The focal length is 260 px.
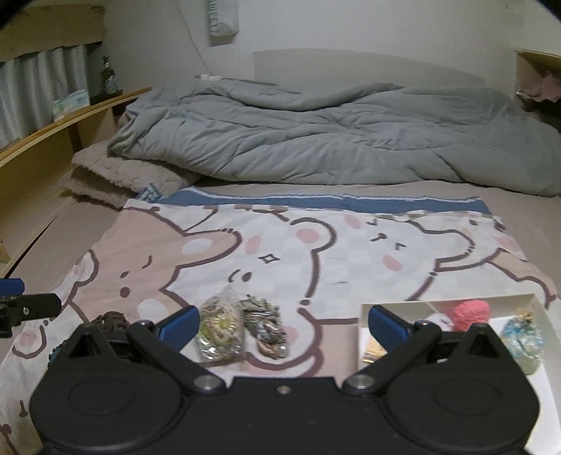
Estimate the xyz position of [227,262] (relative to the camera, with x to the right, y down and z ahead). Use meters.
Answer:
(-0.108, 0.035, 0.466)

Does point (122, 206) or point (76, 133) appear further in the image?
point (76, 133)

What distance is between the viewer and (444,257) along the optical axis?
0.436 metres

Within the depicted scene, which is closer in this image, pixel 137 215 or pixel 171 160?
pixel 137 215

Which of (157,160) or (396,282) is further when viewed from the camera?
(157,160)

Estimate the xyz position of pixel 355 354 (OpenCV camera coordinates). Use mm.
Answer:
(90, 146, 312)

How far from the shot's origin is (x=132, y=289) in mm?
421

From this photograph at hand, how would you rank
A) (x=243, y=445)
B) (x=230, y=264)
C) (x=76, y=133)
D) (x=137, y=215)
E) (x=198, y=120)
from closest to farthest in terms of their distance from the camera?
(x=243, y=445) → (x=230, y=264) → (x=137, y=215) → (x=198, y=120) → (x=76, y=133)

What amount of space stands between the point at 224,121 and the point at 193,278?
563 mm

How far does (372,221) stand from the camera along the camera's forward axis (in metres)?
0.534

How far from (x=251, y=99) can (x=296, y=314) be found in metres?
0.838

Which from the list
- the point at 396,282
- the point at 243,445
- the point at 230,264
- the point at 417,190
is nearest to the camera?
the point at 243,445

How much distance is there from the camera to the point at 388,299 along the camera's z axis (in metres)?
0.380

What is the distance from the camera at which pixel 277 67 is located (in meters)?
1.001

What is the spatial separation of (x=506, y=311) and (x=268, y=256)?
17.01 inches

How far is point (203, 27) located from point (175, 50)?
0.192 meters

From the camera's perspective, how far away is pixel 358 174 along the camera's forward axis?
0.709 meters

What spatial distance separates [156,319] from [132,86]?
1381 millimetres

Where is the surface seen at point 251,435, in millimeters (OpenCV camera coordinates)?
(-7, 37, 40)

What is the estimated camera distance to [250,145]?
0.721m

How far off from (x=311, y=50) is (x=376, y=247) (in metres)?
0.993

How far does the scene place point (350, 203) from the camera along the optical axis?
0.612 m

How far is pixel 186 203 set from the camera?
610 mm
